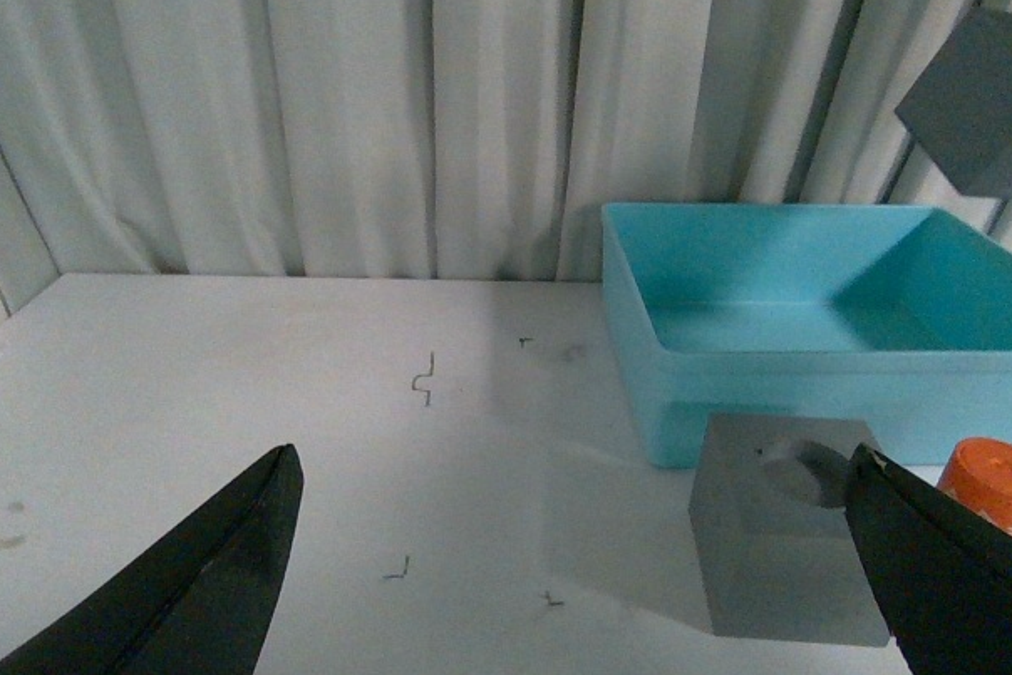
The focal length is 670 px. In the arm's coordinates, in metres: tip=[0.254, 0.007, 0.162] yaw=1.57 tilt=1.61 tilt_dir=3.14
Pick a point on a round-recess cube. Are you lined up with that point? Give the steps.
Round-recess cube: pixel (786, 543)
Going straight down, the gripper lands: below the image
Error right in the image ≈ 0.133 m
Error up in the image ≈ 0.145 m
Image right, in the arm's axes = (cos(yaw), sin(yaw)) = (cos(1.57), sin(1.57)) = (0.001, 1.000)
Image up, in the arm's axes = (-sin(yaw), cos(yaw)) = (-1.000, 0.001)
Move = error right × image right + error up × image up = 0.133 × (0.001, 1.000) + 0.145 × (-1.000, 0.001) = (-0.145, 0.133) m
New position = tip + move = (0.254, 0.007) + (-0.145, 0.133) = (0.109, 0.140) m
Length of the move = √((-0.145)² + 0.133²) = 0.197 m
Lined up (within 0.02 m)? 0.197 ≥ 0.02, so no
